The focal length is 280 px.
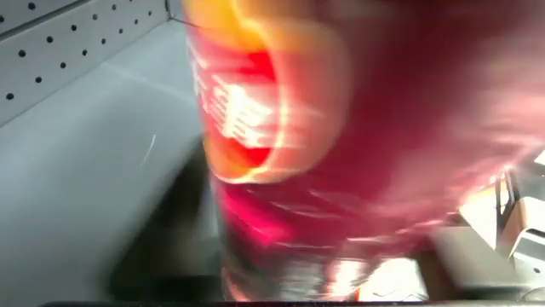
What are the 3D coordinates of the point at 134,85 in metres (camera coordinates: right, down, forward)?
(-0.132, -0.069, 0.271)

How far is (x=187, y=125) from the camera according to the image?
24.8 centimetres

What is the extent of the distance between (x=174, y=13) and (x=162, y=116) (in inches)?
7.71

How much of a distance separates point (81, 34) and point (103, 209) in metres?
0.172

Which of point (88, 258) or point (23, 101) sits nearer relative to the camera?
point (88, 258)

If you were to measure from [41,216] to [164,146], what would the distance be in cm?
9.1

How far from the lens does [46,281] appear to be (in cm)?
14.8

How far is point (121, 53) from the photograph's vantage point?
299mm

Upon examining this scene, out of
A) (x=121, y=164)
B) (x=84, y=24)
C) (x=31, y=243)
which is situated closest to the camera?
(x=31, y=243)

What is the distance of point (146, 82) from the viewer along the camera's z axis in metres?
0.277

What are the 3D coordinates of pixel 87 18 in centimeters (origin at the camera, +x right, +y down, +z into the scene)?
(-16.4, -12.5, 25.0)

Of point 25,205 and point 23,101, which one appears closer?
point 25,205

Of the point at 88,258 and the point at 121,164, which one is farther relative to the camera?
the point at 121,164

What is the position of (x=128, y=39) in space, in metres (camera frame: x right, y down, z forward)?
(-0.156, -0.129, 0.306)

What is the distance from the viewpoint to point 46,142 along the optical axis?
0.199 metres

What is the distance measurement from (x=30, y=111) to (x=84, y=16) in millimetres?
98

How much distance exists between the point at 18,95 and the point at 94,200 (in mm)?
117

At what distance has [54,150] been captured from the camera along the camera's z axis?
196mm

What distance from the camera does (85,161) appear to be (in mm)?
198

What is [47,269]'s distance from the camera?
5.95 inches

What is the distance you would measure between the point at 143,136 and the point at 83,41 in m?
0.115

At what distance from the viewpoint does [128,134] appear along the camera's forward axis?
0.228 m

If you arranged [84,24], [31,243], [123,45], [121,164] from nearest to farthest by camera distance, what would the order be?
[31,243] → [121,164] → [84,24] → [123,45]
